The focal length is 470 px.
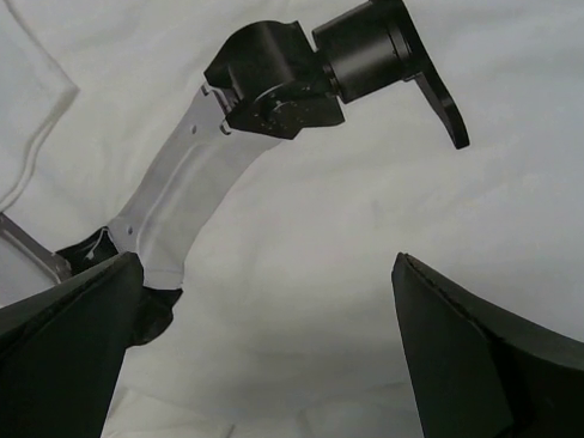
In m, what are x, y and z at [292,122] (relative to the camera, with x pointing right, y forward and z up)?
(0.000, 0.226, 0.046)

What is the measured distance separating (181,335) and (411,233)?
0.12 m

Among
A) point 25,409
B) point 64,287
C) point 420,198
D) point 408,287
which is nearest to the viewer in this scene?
point 25,409

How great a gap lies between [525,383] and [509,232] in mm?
164

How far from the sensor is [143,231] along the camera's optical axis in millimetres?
231

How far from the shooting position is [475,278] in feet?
0.72

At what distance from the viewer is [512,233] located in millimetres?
219

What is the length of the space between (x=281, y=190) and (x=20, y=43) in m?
0.16

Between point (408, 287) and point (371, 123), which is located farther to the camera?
point (371, 123)

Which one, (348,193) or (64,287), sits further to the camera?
(348,193)

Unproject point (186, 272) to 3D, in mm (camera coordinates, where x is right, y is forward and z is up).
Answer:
(-52, 230, -26)

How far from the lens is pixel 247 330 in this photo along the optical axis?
23.0 cm

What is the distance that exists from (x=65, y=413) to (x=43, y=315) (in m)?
0.02

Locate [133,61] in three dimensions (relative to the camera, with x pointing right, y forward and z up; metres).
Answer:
(-0.080, 0.233, 0.079)

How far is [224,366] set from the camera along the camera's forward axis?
9.09 inches

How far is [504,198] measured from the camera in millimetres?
219

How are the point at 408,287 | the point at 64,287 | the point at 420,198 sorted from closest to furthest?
the point at 64,287 → the point at 408,287 → the point at 420,198

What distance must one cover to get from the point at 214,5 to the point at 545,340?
21.1 centimetres

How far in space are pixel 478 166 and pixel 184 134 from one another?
141mm

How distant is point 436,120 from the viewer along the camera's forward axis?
22.2 cm

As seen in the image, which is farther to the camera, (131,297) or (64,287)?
(131,297)

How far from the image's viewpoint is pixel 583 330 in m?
0.22

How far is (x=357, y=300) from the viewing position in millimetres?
225
